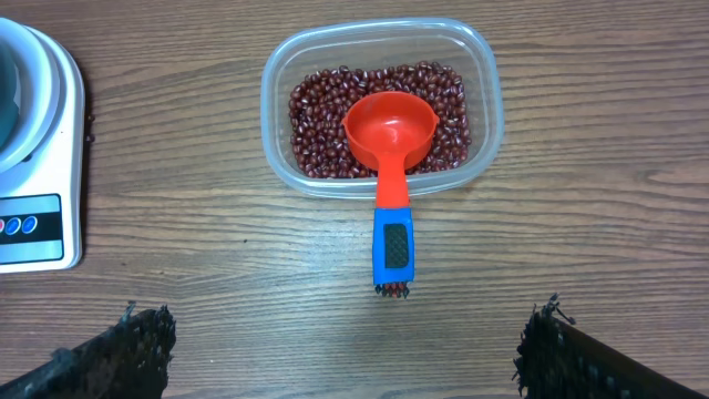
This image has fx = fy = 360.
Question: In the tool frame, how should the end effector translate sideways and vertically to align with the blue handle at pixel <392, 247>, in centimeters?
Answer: 2.2 cm right, 3.7 cm down.

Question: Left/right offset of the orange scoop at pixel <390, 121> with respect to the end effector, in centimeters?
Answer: 2.9 cm right.

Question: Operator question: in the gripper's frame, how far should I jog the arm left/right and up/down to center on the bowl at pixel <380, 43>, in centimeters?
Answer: 1.9 cm right, 6.5 cm up.

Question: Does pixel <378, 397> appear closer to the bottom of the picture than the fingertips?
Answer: Yes.

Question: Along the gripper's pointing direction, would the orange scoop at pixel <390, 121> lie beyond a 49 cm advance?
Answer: No.

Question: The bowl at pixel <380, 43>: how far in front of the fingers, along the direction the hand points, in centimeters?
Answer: 20.5 cm.

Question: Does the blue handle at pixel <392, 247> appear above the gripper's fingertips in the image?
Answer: Yes.

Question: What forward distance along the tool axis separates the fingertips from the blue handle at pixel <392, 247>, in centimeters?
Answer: 9.9 cm.

